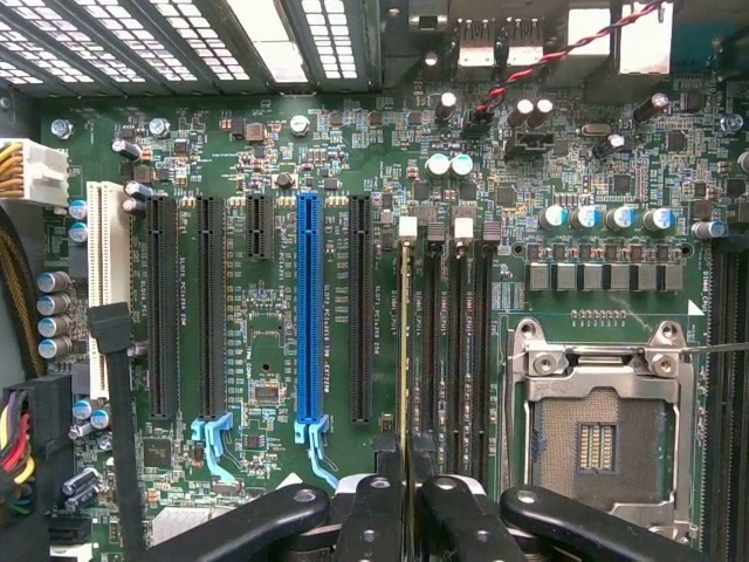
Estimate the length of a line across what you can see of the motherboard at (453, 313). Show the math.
Real span: about 26.4 cm
Endpoints: (68, 324), (709, 307)
Apparent span = sqrt((709 - 68)^2 + (324 - 307)^2) = 641 px
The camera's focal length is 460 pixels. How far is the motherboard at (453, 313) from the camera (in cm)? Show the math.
Distance = focal length * real span / apparent span = 460 * 26.4 / 641 = 18.9 cm
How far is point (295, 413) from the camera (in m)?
0.191
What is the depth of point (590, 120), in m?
0.182
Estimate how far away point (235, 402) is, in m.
0.192
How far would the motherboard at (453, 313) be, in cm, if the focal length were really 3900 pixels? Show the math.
Distance = focal length * real span / apparent span = 3900 * 26.4 / 641 = 160.6 cm
